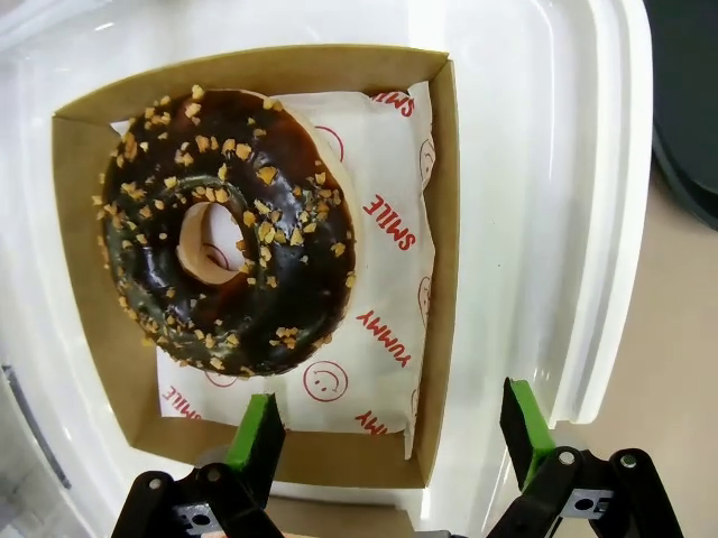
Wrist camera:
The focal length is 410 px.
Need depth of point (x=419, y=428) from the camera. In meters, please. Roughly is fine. 0.15
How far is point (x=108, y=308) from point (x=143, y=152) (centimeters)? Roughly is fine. 7
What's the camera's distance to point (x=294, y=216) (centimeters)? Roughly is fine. 10
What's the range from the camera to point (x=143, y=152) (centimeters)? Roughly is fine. 10
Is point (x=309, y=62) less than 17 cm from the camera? yes
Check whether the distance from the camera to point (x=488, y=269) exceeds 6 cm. yes
